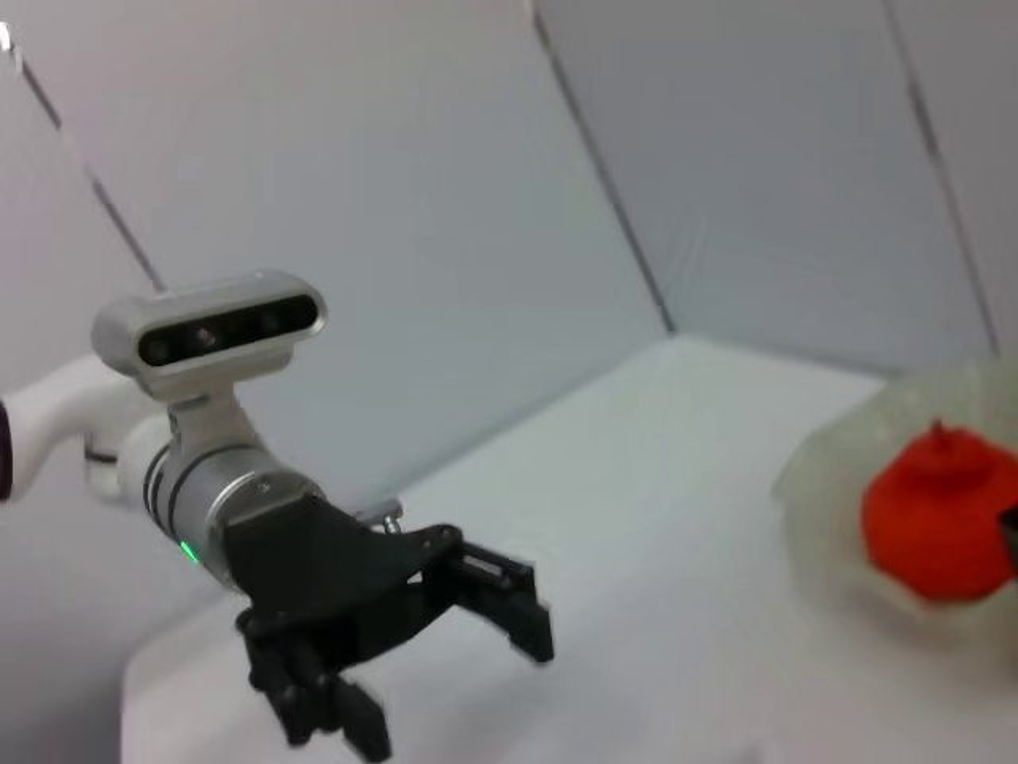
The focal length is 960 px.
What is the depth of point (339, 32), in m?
0.806
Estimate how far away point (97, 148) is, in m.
0.764
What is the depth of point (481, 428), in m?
0.925
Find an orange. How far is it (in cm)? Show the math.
Position in the image: (937, 518)
Edge pixels: (933, 602), (945, 426)
Size in pixels = sqrt((945 - 933)^2 + (602 - 426)^2) = 176 px
Real size: about 8.5 cm
Distance = focal length * real size / size in pixels = 960 * 8.5 / 176 = 46.4 cm
